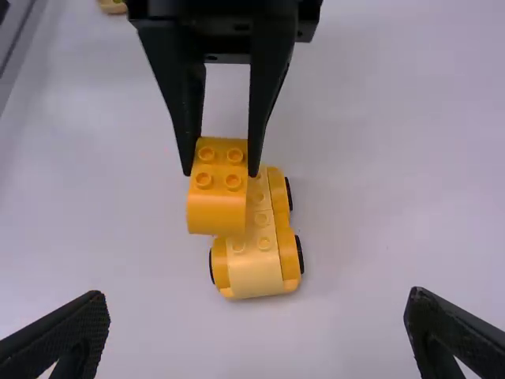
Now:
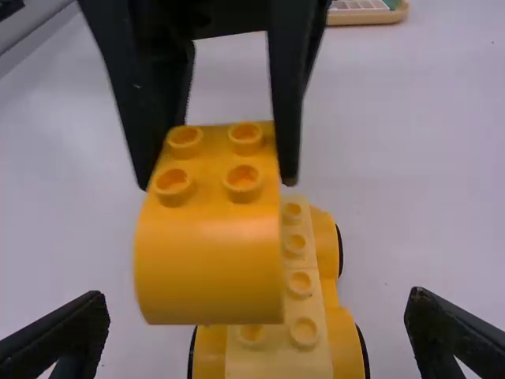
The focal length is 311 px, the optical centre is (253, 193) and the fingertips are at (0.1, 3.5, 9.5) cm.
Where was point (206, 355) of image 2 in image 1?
[217, 258]
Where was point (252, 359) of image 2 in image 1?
[240, 259]
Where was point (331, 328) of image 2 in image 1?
[279, 240]
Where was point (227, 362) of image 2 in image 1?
[228, 261]
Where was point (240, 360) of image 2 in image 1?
[234, 260]
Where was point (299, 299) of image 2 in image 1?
[261, 227]
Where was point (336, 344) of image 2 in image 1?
[282, 247]
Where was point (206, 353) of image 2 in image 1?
[217, 256]
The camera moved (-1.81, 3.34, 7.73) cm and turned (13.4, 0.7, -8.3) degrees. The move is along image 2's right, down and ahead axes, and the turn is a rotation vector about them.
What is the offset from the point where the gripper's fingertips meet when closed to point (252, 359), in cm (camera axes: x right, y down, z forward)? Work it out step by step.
Same point in image 1: (240, 259)
Lens distortion: small
With the camera's turn undone = (240, 259) rotated by (-13.4, -0.7, 8.3) degrees = (219, 337)
Parallax in x = 219 − 252 = -33 px
Pixels from centre = 219 − 253 = -34 px
Depth = (focal length × move right − pixels from centre × move ahead) ÷ parallax = (311 × (-1.81) − (-34) × 7.73) ÷ (-33) = (-562.91 − (-262.82)) ÷ (-33) = -300.09 ÷ (-33) = 9.1 cm
Right of the camera = (x − centre x) × depth ÷ focal length = (252 − 253) × 9.1 ÷ 311 = 0.0 cm
Down from the camera = (y − centre y) × depth ÷ focal length = (359 − 193) × 9.1 ÷ 311 = 4.9 cm
Offset = (right, down, depth) − fingertips = (0.0, 4.9, 9.1) − (0.1, 3.5, 9.5) = (-0.1, 1.4, -0.4) cm
Between the fingers? maybe
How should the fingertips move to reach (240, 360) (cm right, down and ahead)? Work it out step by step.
Same point in image 1: (234, 260)
Lens distortion: small
With the camera's turn undone = (234, 260) rotated by (-13.4, -0.7, 8.3) degrees = (213, 337)
Parallax in x = 213 − 240 = -27 px
Pixels from centre = 213 − 253 = -40 px
Depth = (focal length × move right − pixels from centre × move ahead) ÷ parallax = (311 × (-1.81) − (-40) × 7.73) ÷ (-27) = (-562.91 − (-309.2)) ÷ (-27) = -253.71 ÷ (-27) = 9.4 cm
Right of the camera = (x − centre x) × depth ÷ focal length = (240 − 253) × 9.4 ÷ 311 = -0.4 cm
Down from the camera = (y − centre y) × depth ÷ focal length = (360 − 193) × 9.4 ÷ 311 = 5.0 cm
Offset = (right, down, depth) − fingertips = (-0.4, 5.0, 9.4) − (0.1, 3.5, 9.5) = (-0.5, 1.5, -0.1) cm
Between the fingers? maybe
